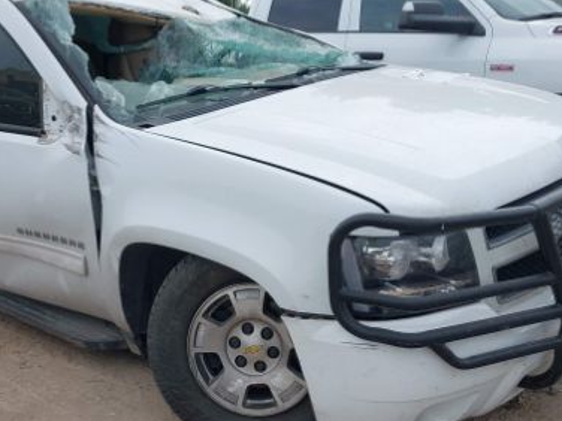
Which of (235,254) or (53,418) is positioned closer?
(235,254)

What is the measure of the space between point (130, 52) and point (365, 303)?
2.54m

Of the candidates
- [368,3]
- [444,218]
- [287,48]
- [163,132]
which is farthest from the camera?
[368,3]

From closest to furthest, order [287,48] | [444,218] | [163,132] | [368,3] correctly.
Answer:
[444,218] < [163,132] < [287,48] < [368,3]

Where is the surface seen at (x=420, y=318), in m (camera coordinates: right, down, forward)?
(0.42, 0.33, 2.43)

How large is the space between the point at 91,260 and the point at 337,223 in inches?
47.0

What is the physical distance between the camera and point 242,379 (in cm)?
291

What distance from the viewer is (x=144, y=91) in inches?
134

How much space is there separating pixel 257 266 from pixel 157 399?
1.12 metres

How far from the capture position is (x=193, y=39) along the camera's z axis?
4167 mm

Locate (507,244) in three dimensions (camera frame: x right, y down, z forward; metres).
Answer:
(0.70, 0.11, 2.56)

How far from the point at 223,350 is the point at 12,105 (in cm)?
143

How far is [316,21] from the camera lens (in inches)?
264

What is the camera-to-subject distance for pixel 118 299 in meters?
3.11

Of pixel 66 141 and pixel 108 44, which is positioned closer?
pixel 66 141

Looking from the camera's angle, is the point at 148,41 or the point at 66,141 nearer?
the point at 66,141

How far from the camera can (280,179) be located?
253 cm

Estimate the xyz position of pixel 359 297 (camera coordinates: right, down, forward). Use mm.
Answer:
(230, 259, 2378)

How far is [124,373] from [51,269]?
620 mm

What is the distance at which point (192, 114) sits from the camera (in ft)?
10.1

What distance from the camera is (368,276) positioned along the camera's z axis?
2456 mm

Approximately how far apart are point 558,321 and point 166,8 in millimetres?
2608

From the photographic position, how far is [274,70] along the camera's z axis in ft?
12.8
